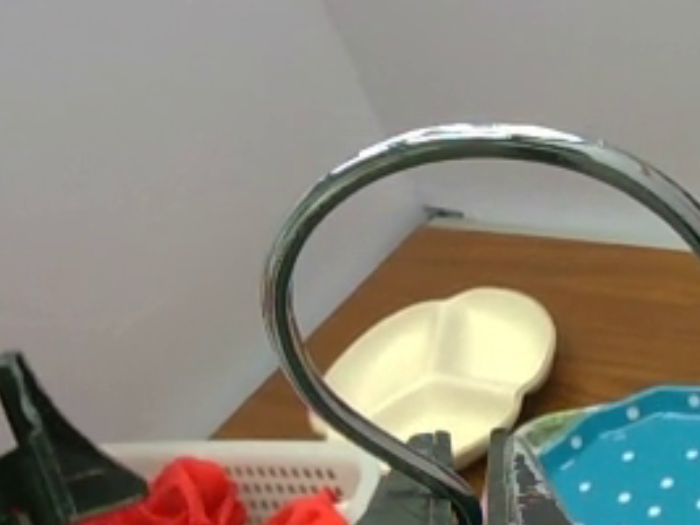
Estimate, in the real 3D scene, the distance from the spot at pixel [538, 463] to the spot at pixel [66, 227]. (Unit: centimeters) 44.3 centimetres.
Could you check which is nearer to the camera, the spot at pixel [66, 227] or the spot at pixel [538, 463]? The spot at pixel [538, 463].
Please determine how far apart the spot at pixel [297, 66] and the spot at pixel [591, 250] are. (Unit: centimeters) 33.9 centimetres.
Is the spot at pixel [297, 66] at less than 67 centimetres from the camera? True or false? False.
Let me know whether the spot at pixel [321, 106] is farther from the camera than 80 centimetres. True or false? True.
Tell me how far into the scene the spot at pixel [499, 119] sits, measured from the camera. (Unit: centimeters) 97.8 centimetres.
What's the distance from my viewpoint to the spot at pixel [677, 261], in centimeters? 85.2 centimetres.
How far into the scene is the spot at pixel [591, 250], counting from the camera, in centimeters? 92.4 centimetres.
